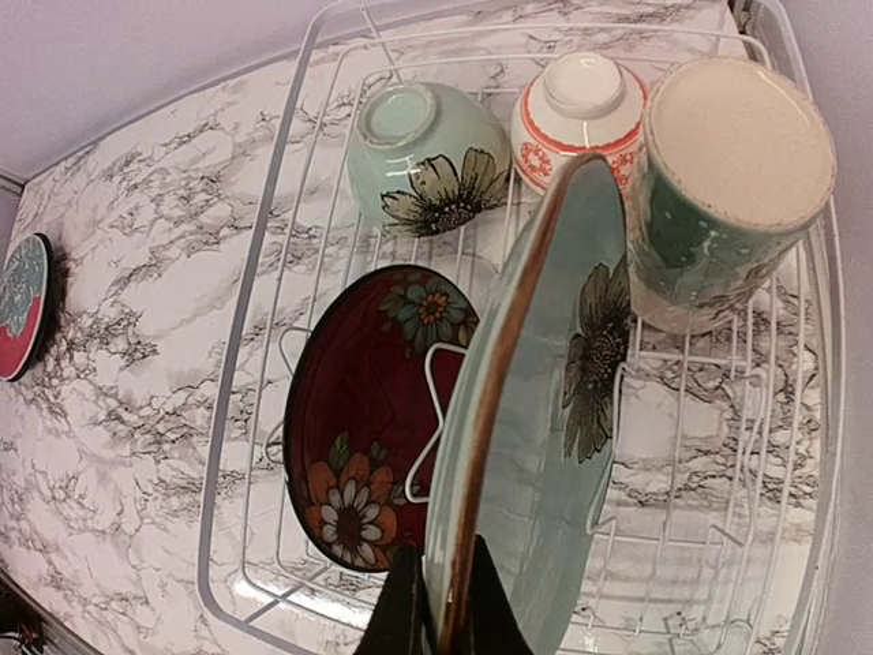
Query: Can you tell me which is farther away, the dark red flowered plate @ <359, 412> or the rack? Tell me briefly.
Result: It would be the rack.
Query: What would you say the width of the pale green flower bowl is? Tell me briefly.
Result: It measures about 4.2 inches.
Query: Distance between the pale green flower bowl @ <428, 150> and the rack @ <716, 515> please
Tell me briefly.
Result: Estimated: 11.5 inches.
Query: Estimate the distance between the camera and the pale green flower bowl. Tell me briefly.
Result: It's roughly 10.6 inches from the lens.
